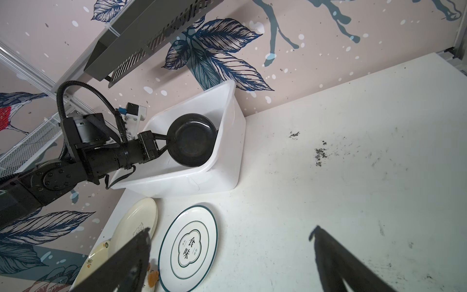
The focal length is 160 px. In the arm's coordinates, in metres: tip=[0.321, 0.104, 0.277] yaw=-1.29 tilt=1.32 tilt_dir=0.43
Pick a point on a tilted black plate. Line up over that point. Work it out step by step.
Tilted black plate: pixel (192, 139)
Going straight down, the gripper lands: below the picture
Offset right in the picture ≈ -0.222 m
Offset up in the picture ≈ 0.345 m
Picture right, in the arm's axes = (cos(yaw), sin(yaw)) = (cos(-1.29), sin(-1.29)) = (0.277, -0.961)
Picture up, in the arm's axes = (-sin(yaw), cos(yaw)) = (0.961, 0.277)
Move = offset right * picture right + offset up * picture up = -0.222 * (0.277, -0.961) + 0.345 * (0.961, 0.277) = (0.270, 0.309) m
Target = tip + move = (0.321, 0.104) + (0.270, 0.309) = (0.591, 0.413) m
Distance to move = sqrt(0.270^2 + 0.309^2) = 0.410 m
Already lined up (within 0.02 m)? 0.410 >= 0.02, so no
